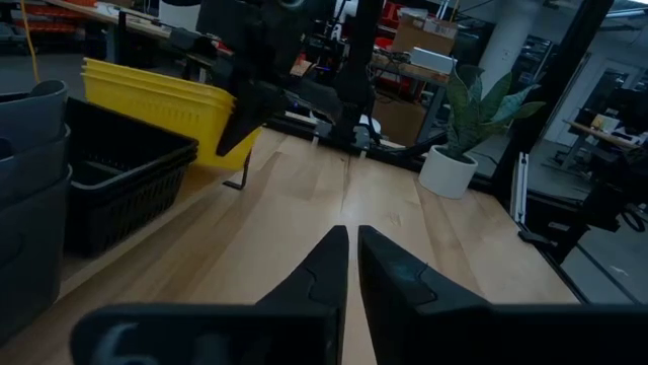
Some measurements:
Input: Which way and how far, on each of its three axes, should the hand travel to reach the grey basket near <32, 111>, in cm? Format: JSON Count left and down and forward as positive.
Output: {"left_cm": 14.0, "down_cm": -3.8, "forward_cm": 4.9}
